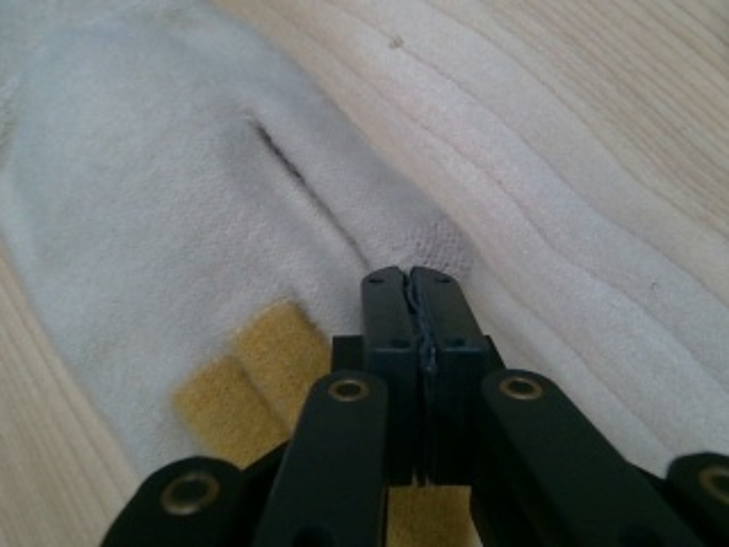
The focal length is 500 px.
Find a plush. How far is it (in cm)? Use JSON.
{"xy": [194, 199], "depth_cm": 10.5}
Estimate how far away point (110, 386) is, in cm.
10.9
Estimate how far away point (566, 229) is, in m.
0.12
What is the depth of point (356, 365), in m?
0.08
